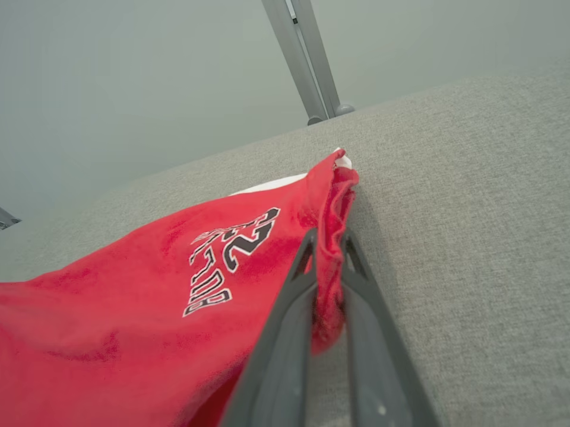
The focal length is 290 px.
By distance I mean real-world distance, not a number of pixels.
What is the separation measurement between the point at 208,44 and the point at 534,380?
2.061ft

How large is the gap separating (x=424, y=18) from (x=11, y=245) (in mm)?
716

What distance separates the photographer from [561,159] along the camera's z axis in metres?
0.161

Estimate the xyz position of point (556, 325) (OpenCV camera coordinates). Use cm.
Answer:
(11.5, 4.8, 11.0)

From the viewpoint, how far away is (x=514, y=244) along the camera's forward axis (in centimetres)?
14.0

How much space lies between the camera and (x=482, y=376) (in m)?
0.111

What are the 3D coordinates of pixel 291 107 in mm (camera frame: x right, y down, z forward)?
(14, -221, 615)

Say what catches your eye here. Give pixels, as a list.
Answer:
- red cloth (116,320)

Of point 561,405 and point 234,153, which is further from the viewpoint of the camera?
point 234,153

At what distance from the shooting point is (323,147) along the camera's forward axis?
0.916 ft

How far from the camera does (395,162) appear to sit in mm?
218

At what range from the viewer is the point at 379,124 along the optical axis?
0.274m

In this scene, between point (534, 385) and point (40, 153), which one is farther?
point (40, 153)

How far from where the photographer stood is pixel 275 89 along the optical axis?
593 millimetres

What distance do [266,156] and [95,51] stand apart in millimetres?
496

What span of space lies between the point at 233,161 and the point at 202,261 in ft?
0.584

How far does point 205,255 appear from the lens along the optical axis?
0.182 m

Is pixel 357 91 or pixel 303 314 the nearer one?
pixel 303 314
